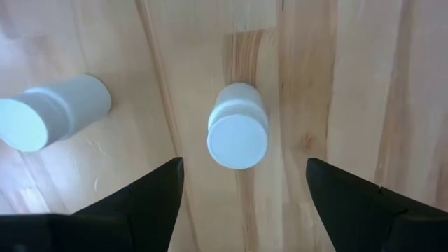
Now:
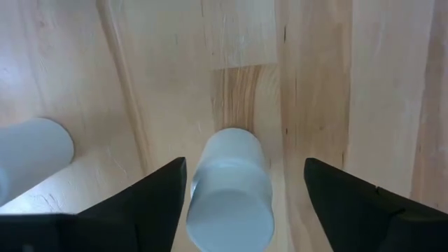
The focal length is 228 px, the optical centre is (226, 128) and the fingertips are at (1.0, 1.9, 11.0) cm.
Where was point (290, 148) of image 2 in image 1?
[285, 99]
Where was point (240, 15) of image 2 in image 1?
out of view
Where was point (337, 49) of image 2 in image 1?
[326, 16]
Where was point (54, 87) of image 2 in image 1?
[94, 48]
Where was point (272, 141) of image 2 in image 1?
[271, 93]
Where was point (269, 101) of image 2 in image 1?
[269, 61]
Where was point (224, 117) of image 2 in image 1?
[232, 73]
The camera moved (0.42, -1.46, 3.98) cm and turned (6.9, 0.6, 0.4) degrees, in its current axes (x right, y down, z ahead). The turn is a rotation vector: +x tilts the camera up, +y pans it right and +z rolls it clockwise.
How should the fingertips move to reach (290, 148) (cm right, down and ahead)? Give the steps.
Same point in image 1: (285, 99)
Lens distortion: small
With the camera's turn undone = (285, 99) rotated by (-6.9, -0.6, -0.4) degrees = (282, 126)
Parallax in y = 126 - 148 = -22 px
Pixels from centre = 126 - 128 = -2 px
Depth = (focal length · move down - pixels from centre · move ahead) / parallax = (228 · (-1.46) - (-2) · 3.98) / (-22) = (-332.88 - (-7.96)) / (-22) = -324.92 / (-22) = 14.8 cm
Right of the camera = (x - centre x) · depth / focal length = (290 - 226) · 14.8 / 228 = 4.2 cm
Down from the camera = (y - centre y) · depth / focal length = (148 - 128) · 14.8 / 228 = 1.3 cm
Offset = (right, down, depth) - fingertips = (4.2, 1.3, 14.8) - (1.0, 1.9, 11.0) = (3.2, -0.6, 3.8) cm
Is that point where the fingertips would close? no
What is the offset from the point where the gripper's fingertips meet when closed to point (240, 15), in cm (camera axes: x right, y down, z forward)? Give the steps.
Same point in image 1: out of view, so can't triangulate
Depth by eye ≈ 13.4 cm
Right of the camera = (x - centre x) · depth / focal length = (240 - 226) · 13.4 / 228 = 0.8 cm
Down from the camera = (y - centre y) · depth / focal length = (15 - 128) · 13.4 / 228 = -6.6 cm
Offset = (right, down, depth) - fingertips = (0.8, -6.6, 13.4) - (1.0, 1.9, 11.0) = (-0.2, -8.5, 2.4) cm
Is that point where the fingertips would close? no
